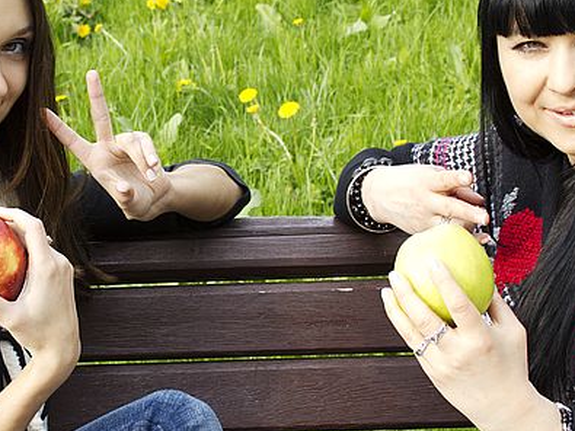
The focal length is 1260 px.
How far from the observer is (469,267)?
161 cm

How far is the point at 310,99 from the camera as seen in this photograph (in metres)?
3.35

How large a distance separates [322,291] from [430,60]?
1626mm

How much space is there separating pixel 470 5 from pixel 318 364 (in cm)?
212

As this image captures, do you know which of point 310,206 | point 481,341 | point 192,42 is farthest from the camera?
point 192,42

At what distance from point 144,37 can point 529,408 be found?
2.44 metres

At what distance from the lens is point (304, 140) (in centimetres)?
322

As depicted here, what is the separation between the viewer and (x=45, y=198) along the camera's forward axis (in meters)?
2.04

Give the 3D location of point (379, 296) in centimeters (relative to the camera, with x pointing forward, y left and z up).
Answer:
(214, -15, -14)

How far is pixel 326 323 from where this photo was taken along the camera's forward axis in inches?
83.6

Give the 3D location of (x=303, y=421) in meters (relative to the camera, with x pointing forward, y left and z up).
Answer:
(2.10, -0.03, -0.34)

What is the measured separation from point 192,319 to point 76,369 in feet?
0.70

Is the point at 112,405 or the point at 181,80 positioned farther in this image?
the point at 181,80

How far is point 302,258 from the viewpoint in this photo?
2138 millimetres

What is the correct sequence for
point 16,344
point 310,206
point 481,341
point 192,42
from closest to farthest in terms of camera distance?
1. point 481,341
2. point 16,344
3. point 310,206
4. point 192,42

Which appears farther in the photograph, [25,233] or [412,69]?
[412,69]

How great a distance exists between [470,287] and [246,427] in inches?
24.4

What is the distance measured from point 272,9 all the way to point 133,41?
435 mm

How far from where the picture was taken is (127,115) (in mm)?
3398

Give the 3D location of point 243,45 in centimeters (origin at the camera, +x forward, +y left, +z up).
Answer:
(368, 13, 50)

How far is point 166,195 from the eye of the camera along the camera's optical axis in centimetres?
206

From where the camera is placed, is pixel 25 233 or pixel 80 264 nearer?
pixel 25 233

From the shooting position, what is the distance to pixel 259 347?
2121 mm
